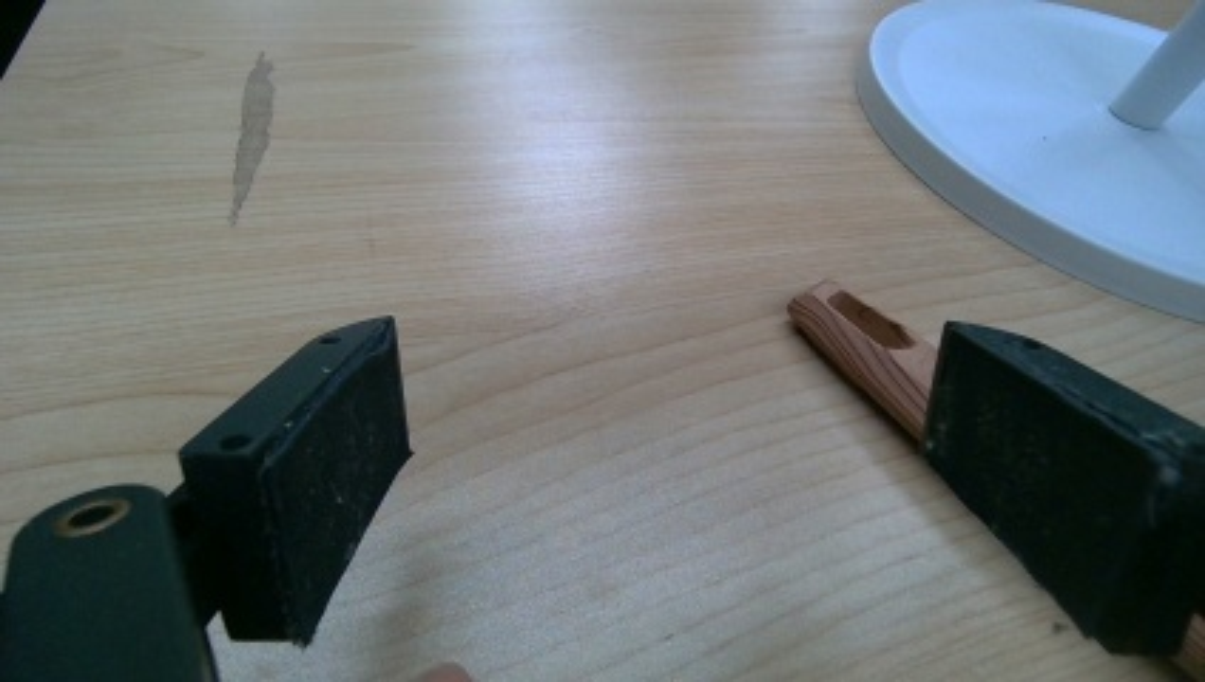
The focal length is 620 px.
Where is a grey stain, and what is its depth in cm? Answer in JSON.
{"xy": [262, 92], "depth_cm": 20.7}
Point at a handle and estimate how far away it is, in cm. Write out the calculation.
Pixel: (885, 359)
Edges: (848, 379), (896, 323)
Size in the image = √((896 − 848)² + (379 − 323)²) = 74 px
Physical size ≈ 1.8 cm
Depth = focal length × physical size ÷ size in the image = 620 × 1.8 ÷ 74 = 15.1 cm
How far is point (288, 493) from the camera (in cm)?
6.4
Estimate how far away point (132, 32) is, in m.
0.221
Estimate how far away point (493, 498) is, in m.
0.125
